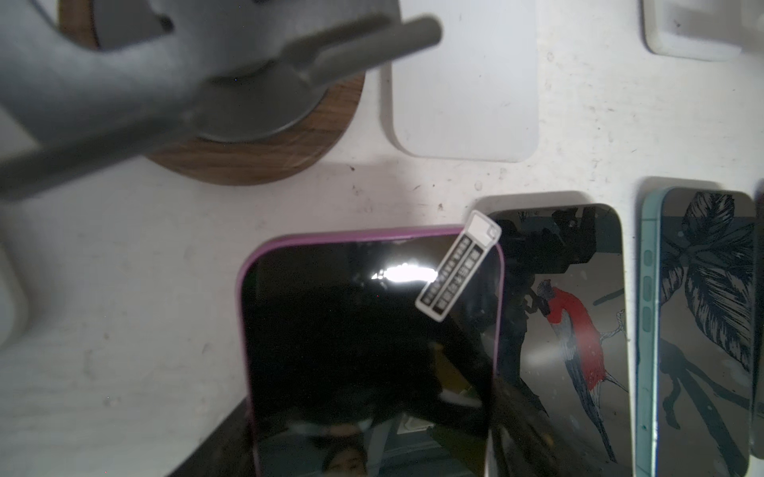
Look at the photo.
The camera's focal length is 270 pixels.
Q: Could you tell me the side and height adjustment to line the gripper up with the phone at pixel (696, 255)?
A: Right 16.3 cm, up 1.6 cm
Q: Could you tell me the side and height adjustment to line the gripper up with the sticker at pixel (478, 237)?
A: Right 3.0 cm, up 5.1 cm
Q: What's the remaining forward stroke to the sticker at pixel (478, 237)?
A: ~0.8 cm
